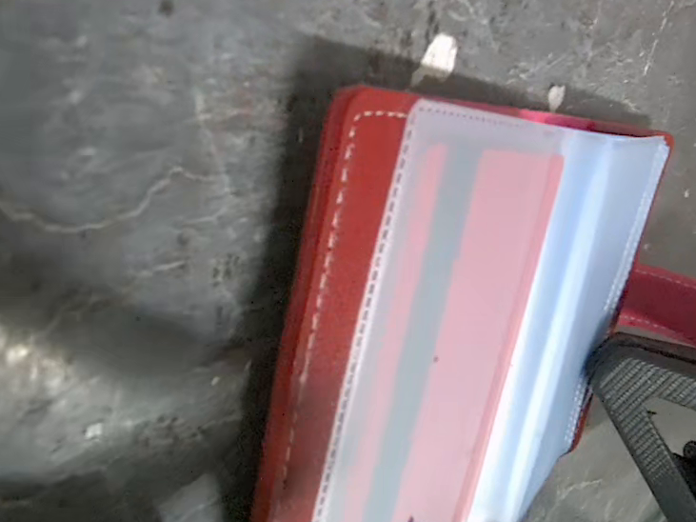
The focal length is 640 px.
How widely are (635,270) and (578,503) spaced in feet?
0.340

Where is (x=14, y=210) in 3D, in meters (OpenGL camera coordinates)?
(-0.035, 0.005, -0.064)

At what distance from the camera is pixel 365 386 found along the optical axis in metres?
0.109

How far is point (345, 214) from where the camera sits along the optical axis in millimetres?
91

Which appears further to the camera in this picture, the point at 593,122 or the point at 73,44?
the point at 593,122

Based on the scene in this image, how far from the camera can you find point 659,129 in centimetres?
21.7

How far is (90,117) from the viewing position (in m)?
0.068

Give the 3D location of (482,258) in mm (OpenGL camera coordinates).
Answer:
(25, 1, -126)

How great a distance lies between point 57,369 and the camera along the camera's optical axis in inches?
2.92

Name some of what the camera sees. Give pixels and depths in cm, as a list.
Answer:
- credit card [465, 307]: 12.7 cm

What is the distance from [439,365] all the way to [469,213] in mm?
29

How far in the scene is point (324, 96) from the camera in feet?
0.308

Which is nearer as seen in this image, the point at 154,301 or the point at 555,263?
the point at 154,301

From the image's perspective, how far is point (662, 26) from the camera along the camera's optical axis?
192mm

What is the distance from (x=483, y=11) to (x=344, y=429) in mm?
75

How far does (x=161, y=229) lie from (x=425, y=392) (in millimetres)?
66

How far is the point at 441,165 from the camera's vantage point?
4.13 inches

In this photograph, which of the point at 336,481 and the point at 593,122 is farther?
the point at 593,122
